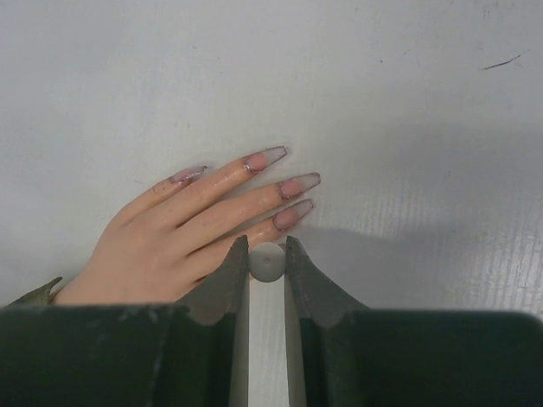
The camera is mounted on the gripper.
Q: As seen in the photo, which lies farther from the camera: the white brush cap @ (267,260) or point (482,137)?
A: point (482,137)
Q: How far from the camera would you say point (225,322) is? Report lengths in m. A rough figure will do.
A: 0.06
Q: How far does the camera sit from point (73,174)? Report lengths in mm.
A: 295
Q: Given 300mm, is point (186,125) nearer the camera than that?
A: Yes.
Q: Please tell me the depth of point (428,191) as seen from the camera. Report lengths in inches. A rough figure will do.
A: 6
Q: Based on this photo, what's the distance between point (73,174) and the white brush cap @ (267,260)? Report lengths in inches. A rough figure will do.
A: 10
